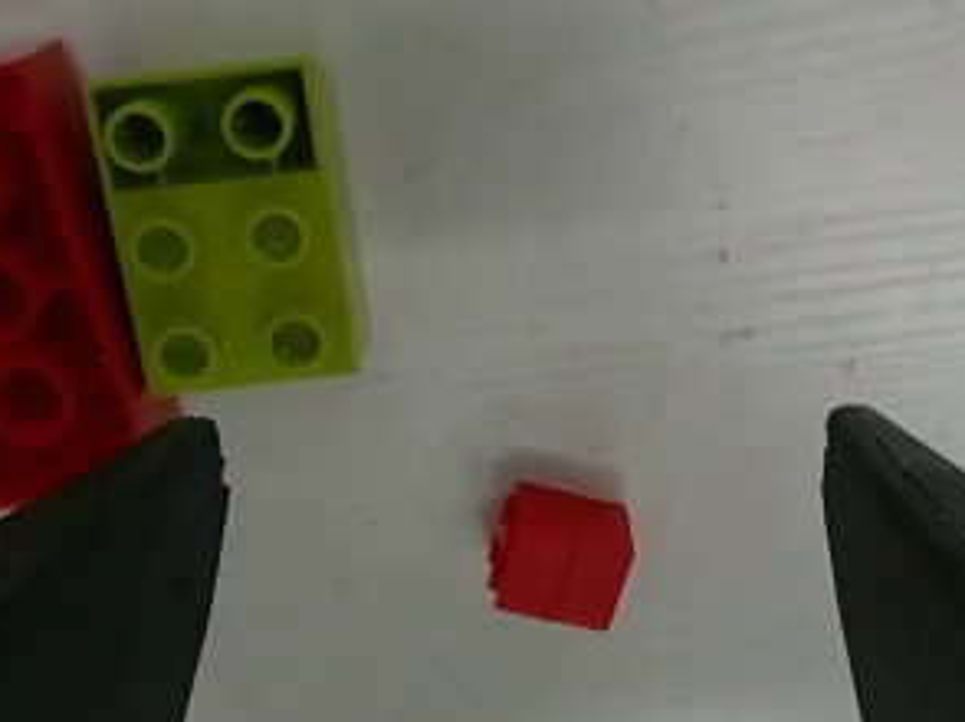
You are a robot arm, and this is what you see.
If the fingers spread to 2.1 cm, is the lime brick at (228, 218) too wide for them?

Yep.

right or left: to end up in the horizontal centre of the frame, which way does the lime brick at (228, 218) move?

Right.

